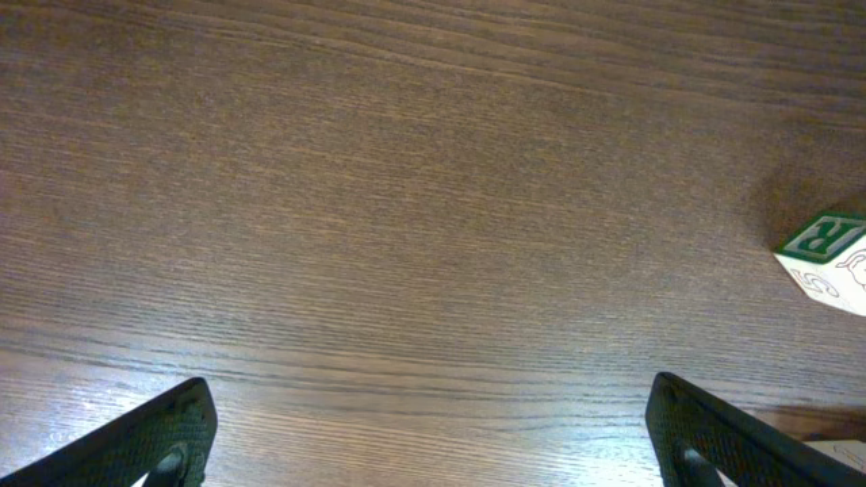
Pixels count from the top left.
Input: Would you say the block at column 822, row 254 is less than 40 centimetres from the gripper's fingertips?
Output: Yes.
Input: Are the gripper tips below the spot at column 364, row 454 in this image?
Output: No.
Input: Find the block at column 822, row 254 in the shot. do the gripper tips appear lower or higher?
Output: Lower.
